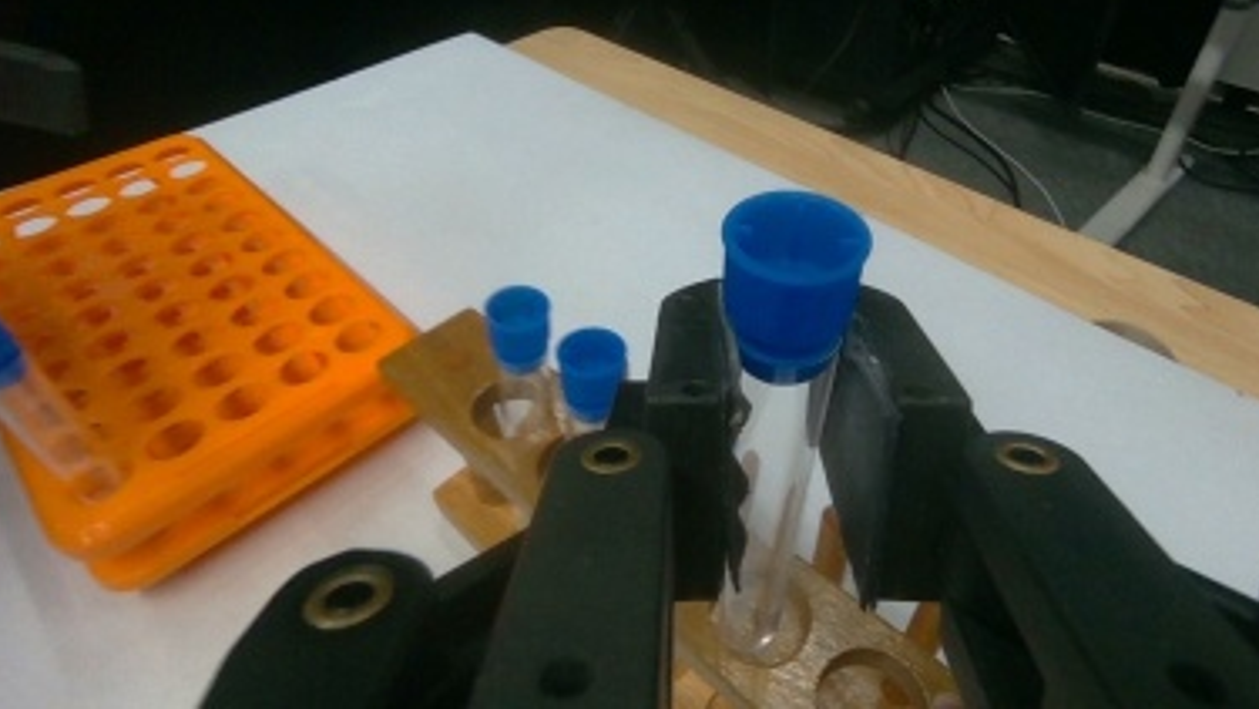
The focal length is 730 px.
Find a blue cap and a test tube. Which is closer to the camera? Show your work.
Blue cap: pixel (797, 236), depth ≈ 7.1 cm
Test tube: pixel (35, 414), depth ≈ 21.0 cm
Comparison: 7.1 < 21.0
Closer to the camera: blue cap
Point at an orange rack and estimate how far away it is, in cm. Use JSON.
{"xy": [203, 330], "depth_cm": 28.5}
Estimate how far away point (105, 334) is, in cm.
28.3
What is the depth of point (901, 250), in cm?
40.1
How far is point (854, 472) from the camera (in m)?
0.08
